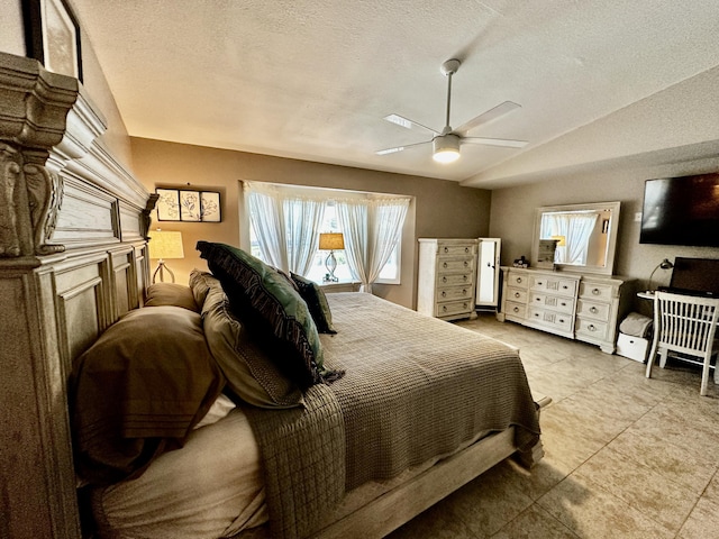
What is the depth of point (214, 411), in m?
0.949
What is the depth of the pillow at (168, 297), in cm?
169.8
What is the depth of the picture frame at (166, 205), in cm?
294.5
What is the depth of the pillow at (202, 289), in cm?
179.2
